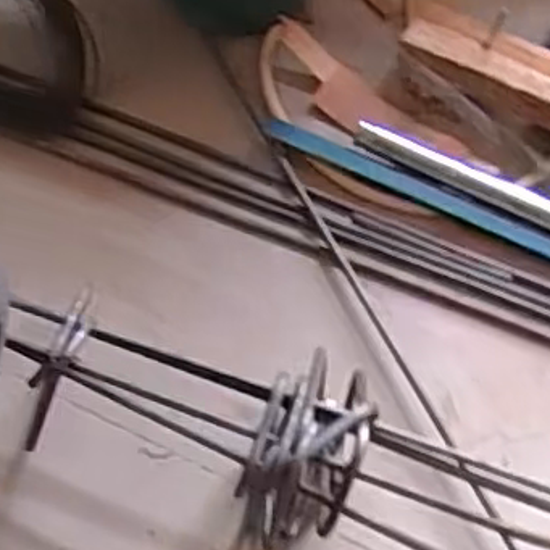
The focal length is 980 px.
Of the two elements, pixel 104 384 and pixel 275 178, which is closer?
pixel 104 384

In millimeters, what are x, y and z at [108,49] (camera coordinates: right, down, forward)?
(-149, -203, 868)

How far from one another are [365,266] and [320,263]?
1.55 inches

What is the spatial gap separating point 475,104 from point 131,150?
307 millimetres

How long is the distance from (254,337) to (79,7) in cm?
34.0

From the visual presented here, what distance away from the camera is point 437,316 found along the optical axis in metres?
0.82

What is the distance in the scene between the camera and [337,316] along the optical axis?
0.81m

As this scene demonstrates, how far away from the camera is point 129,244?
82.3cm

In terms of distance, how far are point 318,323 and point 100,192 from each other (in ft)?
0.71

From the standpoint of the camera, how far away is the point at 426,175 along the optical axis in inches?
33.22

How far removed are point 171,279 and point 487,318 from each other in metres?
0.27

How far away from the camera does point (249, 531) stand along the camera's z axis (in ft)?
2.38

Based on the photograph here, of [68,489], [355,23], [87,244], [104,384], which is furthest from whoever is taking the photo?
[355,23]

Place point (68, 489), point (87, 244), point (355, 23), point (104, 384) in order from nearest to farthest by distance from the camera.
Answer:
point (104, 384) < point (68, 489) < point (87, 244) < point (355, 23)

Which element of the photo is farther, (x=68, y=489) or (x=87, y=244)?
(x=87, y=244)

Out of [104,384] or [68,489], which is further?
[68,489]

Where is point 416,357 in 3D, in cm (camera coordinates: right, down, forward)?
(11.4, 6.6, 79.7)

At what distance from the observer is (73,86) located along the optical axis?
84.6 centimetres

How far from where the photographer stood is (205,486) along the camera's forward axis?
740 millimetres

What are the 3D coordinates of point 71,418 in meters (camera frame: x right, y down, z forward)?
(-0.155, 0.109, 0.753)

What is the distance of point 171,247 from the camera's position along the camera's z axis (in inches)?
32.44

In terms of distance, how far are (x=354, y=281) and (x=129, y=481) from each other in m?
0.24

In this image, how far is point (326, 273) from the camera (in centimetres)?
82.2
